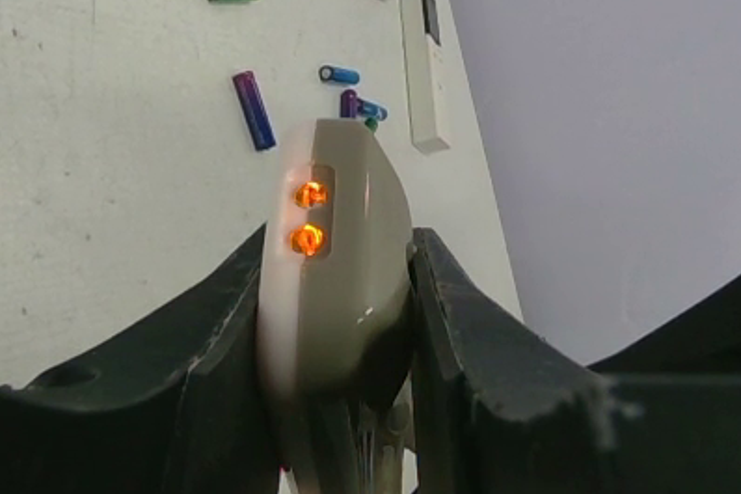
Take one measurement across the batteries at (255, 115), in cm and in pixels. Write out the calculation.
Actual size ≈ 4.2 cm
Opposite edges: (241, 74), (267, 150)
Apparent size = √((267 - 241)² + (150 - 74)²) = 80 px
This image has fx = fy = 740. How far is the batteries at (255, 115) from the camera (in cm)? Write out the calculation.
Depth = focal length · actual size / apparent size = 740 · 4.2 / 80 = 38.9 cm
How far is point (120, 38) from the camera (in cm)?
31.6
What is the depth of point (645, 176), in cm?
77.0
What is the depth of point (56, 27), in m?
0.28
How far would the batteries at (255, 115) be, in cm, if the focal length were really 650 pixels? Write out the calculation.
Depth = focal length · actual size / apparent size = 650 · 4.2 / 80 = 34.1 cm
